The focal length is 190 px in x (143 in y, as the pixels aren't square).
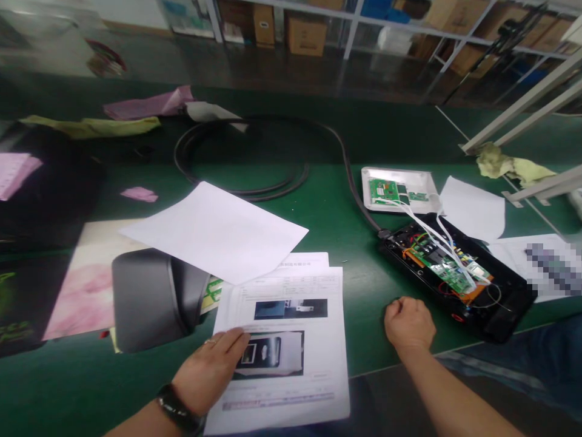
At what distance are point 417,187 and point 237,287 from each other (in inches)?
23.98

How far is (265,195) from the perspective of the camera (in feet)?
1.723

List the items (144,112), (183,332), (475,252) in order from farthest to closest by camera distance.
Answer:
(144,112)
(475,252)
(183,332)

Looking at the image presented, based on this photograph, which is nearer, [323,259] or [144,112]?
[323,259]

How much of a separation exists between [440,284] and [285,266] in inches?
13.58

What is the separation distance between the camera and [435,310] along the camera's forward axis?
37.3 cm

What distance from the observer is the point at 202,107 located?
60.4cm

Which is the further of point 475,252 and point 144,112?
point 144,112

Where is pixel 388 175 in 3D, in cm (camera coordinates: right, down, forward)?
(31.3, -18.5, 57.8)

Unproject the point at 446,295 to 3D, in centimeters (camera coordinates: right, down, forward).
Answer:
(33.8, 22.4, 36.7)

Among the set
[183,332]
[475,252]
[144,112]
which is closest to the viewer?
[183,332]

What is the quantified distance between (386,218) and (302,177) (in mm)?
284

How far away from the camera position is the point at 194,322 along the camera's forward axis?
1.171 feet

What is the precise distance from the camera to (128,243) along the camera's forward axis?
44.9cm

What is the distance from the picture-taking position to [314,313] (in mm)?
368

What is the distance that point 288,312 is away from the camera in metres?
0.367

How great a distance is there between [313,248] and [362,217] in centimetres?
18.0

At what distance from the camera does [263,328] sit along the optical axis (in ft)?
1.172

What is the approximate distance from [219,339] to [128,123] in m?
0.731

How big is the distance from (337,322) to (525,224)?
0.695m

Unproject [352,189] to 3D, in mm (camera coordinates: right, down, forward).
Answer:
(168, -105, 498)

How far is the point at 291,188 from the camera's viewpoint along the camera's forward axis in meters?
0.542
